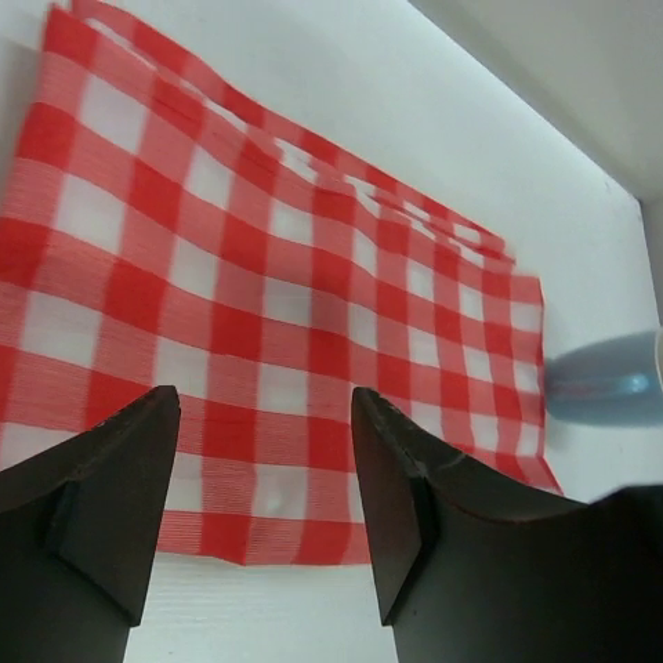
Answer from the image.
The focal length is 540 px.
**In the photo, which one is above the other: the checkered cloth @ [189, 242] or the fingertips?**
The checkered cloth @ [189, 242].

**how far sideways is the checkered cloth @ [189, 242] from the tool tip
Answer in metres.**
Left by 0.048m.

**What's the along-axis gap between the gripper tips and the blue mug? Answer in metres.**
0.169m.

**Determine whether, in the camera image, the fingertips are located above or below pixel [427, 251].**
Below.

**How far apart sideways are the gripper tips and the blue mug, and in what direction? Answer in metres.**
Right by 0.280m.

